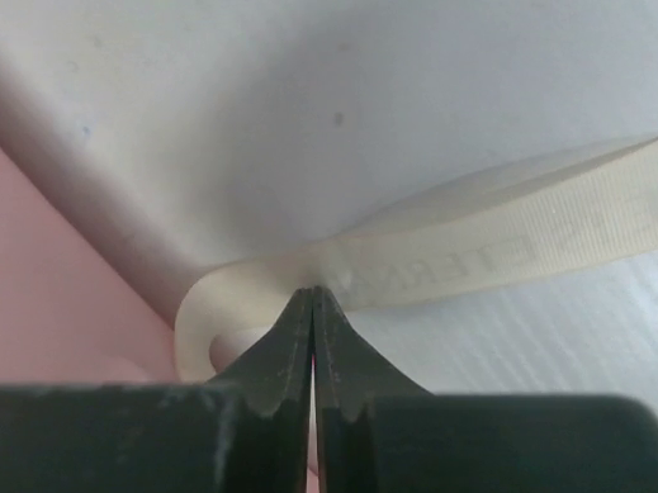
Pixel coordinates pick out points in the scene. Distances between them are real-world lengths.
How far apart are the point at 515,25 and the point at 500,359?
0.089 meters

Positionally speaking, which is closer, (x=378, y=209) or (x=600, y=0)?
(x=600, y=0)

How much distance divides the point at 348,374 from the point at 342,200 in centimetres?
5.5

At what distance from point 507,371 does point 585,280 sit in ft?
0.124

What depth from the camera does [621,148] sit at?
100 mm

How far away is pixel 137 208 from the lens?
150 mm

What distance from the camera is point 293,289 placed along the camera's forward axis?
0.147 meters

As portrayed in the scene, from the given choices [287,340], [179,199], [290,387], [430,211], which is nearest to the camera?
[290,387]

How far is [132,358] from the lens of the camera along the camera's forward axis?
13.8 centimetres

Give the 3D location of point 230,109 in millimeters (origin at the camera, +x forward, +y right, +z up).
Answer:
(122, -25, 34)

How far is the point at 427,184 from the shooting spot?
118mm

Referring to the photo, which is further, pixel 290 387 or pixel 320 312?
pixel 320 312

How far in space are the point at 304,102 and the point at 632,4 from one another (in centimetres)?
6.6

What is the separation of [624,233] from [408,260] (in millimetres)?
49

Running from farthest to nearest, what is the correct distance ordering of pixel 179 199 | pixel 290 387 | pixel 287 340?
pixel 179 199
pixel 287 340
pixel 290 387

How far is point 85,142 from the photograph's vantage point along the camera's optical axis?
5.59 inches

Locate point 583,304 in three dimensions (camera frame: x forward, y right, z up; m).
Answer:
(0.123, 0.063, -0.014)

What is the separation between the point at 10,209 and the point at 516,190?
0.414 ft

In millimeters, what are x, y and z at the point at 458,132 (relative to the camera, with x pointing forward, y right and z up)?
(108, 28, 25)

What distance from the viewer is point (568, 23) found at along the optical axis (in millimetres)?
91

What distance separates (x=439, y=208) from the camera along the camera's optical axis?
12.0 cm

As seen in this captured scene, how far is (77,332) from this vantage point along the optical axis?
128 mm

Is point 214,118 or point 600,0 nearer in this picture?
point 600,0
